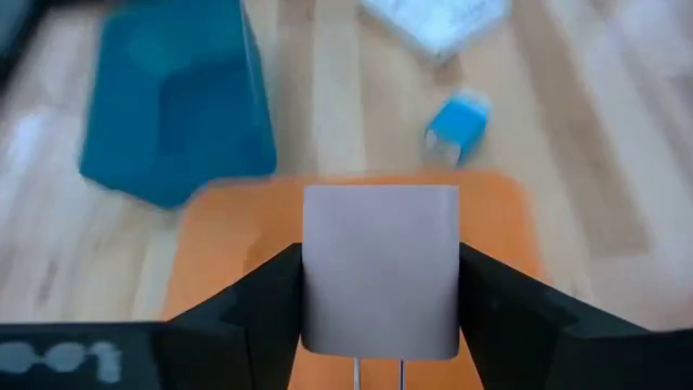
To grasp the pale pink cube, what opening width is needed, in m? 0.039
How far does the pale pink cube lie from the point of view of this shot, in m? 0.087
